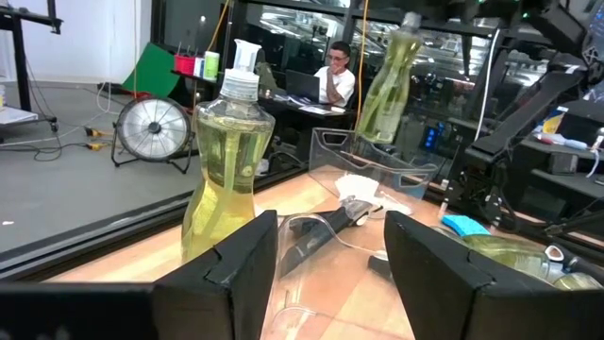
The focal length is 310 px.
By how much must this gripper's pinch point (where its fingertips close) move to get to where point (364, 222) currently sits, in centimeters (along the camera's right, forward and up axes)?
(9.2, 41.2, -6.5)

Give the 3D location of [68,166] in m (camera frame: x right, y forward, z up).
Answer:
(-1.756, 2.247, 0.046)

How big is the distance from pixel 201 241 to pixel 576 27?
2.453ft

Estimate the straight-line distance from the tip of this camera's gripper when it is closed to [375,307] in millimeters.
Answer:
274

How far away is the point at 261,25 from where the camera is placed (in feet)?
12.61

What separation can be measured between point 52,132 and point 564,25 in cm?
351.3

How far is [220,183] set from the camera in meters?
0.25

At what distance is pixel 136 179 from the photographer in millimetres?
2291

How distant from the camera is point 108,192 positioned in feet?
6.72

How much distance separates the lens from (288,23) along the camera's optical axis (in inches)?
146.70

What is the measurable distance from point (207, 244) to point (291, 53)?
3836mm

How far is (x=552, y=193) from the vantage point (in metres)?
0.93

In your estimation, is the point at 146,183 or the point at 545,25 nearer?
the point at 545,25

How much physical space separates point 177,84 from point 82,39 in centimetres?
141.8

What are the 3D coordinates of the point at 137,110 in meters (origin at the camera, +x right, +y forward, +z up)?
(-1.218, 2.209, 0.450)

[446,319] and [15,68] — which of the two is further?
[15,68]

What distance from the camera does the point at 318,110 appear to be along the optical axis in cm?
202.0

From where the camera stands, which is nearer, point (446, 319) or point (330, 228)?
point (446, 319)

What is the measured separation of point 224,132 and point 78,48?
4.90m

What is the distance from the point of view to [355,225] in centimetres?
50.1

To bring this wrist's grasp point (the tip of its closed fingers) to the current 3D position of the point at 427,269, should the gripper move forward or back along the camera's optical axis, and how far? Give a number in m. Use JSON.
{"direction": "back", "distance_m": 0.035}

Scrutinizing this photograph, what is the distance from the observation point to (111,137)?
288.2 cm

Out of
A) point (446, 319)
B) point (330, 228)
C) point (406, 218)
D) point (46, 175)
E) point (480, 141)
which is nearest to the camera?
point (446, 319)

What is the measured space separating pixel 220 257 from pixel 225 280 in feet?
0.03

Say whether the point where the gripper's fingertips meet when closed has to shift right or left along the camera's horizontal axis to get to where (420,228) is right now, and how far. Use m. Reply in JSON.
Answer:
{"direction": "right", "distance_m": 0.023}

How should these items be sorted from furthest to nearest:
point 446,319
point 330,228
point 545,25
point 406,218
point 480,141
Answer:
point 480,141 → point 545,25 → point 330,228 → point 406,218 → point 446,319

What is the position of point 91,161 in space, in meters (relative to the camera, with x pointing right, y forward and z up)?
(-1.693, 2.400, 0.094)
